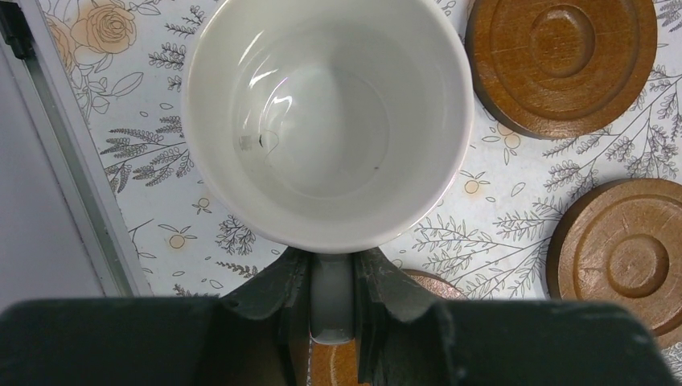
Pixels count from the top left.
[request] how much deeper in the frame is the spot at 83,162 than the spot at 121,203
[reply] The spot at 83,162 is 3.4cm farther back.
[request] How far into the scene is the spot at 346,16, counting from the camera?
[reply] It's roughly 10.9cm from the lens.
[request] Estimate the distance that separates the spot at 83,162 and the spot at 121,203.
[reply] ~6.4cm
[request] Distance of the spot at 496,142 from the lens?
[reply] Approximately 20.8cm.
